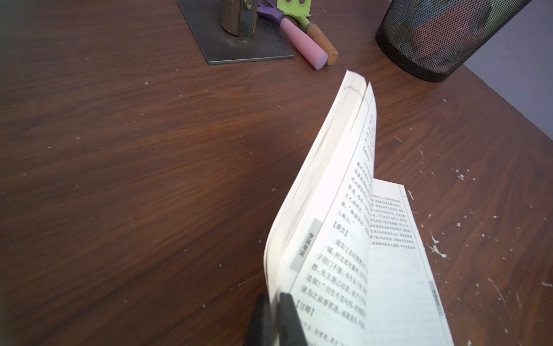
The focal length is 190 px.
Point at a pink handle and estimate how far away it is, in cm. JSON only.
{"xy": [314, 53], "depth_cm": 30.2}
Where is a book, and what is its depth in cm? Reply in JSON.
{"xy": [346, 258], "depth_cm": 11.8}
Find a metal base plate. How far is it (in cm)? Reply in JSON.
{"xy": [221, 48], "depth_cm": 27.5}
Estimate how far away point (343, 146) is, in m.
0.132
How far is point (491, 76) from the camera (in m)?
0.469
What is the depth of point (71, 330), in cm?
12.5
